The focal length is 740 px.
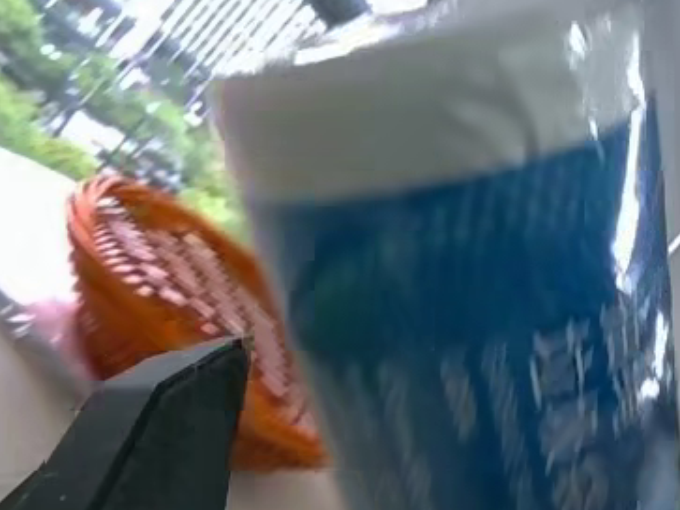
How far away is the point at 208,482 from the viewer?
0.086m

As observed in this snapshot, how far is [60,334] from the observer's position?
0.472 meters

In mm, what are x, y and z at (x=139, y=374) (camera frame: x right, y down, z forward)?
(-23, 14, 86)

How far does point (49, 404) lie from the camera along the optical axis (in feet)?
1.363

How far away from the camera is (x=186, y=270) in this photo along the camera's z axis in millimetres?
608

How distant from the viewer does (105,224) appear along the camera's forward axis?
20.90 inches

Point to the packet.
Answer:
(471, 434)

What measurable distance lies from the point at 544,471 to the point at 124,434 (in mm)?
50

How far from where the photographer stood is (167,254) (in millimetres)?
595

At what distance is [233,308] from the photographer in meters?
0.629

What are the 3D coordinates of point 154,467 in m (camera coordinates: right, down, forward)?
(-0.018, 0.021, 0.073)

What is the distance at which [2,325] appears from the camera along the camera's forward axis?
1.481ft
